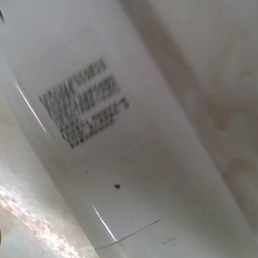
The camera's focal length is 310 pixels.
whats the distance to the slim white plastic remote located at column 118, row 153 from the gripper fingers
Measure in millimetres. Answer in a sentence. The distance separating the slim white plastic remote located at column 118, row 153 from the fingertips is 24 mm.
